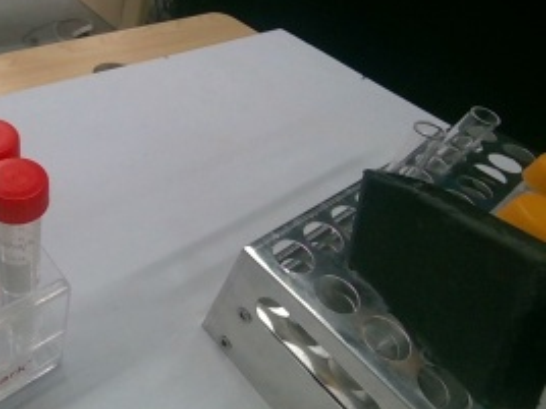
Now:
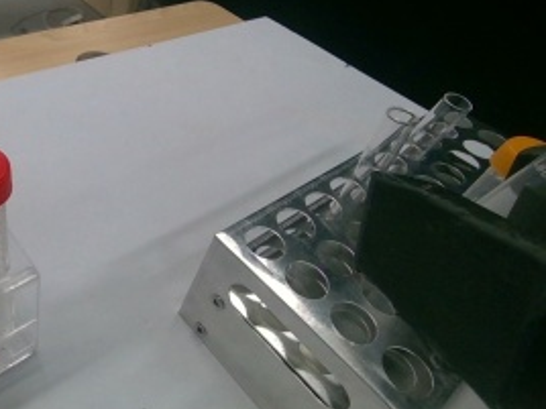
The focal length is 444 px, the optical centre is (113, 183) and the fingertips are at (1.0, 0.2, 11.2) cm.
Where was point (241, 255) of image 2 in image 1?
[270, 269]
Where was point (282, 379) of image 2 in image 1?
[311, 395]
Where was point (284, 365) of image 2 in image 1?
[314, 380]
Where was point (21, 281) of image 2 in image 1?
[51, 293]
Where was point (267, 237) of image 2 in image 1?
[293, 249]
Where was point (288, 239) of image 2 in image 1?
[315, 252]
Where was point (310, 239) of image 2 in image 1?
[337, 252]
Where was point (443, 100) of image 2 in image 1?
[469, 114]
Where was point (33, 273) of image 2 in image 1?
[64, 285]
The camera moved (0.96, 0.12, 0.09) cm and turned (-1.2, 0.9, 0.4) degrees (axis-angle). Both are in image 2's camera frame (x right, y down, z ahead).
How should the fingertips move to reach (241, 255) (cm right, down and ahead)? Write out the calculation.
Match in image 1: (270, 269)
Lens distortion: small
With the camera's turn undone = (270, 269) rotated by (1.2, -0.9, -0.4) degrees = (262, 258)
Parallax in x = 262 - 241 = 21 px
Pixels from centre = 262 - 113 = 149 px
Depth = (focal length × move right - pixels from centre × move ahead) / parallax = (444 × 0.96 - 149 × 0.09) / 21 = (426.24 - 13.41) / 21 = 412.83 / 21 = 19.7 cm
Right of the camera = (x - centre x) × depth / focal length = (241 - 113) × 19.7 / 444 = 5.7 cm
Down from the camera = (y - centre y) × depth / focal length = (255 - 183) × 19.7 / 444 = 3.2 cm
From the fingertips = (right, down, depth) - fingertips = (5.7, 3.2, 19.7) - (1.0, 0.2, 11.2) = (4.7, 3.0, 8.5) cm
Between the fingers? no
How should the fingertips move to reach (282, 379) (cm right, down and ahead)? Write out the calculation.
Match in image 1: (311, 395)
Lens distortion: small, but there's too little parallax to triangulate reliably
Estimated depth ≈ 19.8 cm
Right of the camera = (x - centre x) × depth / focal length = (282 - 113) × 19.8 / 444 = 7.5 cm
Down from the camera = (y - centre y) × depth / focal length = (379 - 183) × 19.8 / 444 = 8.7 cm
From the fingertips = (right, down, depth) - fingertips = (7.5, 8.7, 19.8) - (1.0, 0.2, 11.2) = (6.5, 8.5, 8.6) cm
Between the fingers? no
